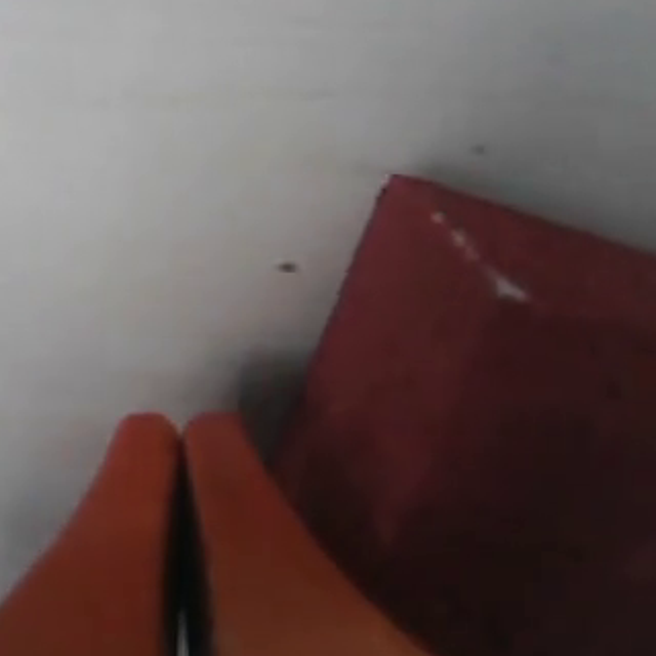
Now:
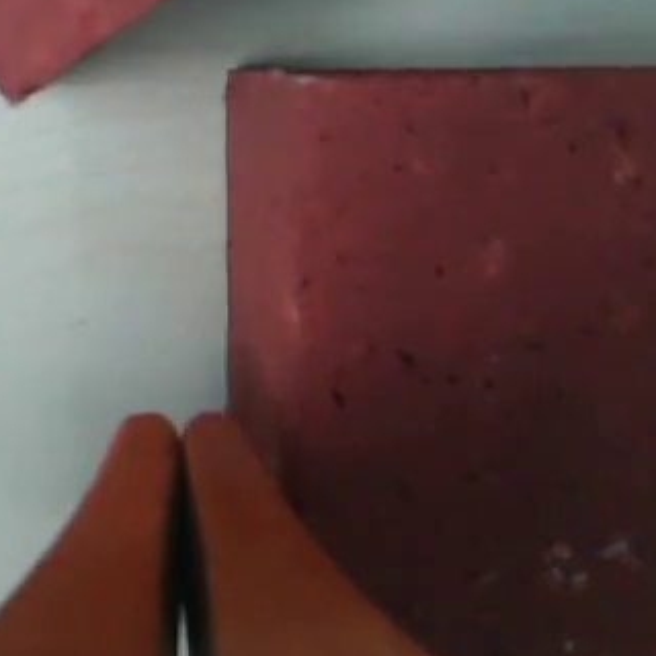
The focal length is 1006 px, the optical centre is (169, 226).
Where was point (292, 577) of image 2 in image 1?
on the gripper
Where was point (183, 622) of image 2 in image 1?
on the gripper
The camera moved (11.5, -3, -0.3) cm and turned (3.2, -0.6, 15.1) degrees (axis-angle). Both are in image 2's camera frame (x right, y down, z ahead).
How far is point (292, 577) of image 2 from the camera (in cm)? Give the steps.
Same point in image 1: it moves with the camera, so can't triangulate
Depth ≈ 8.1 cm
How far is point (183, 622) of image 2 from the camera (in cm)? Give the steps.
Same point in image 1: it moves with the camera, so can't triangulate
Depth ≈ 10.8 cm
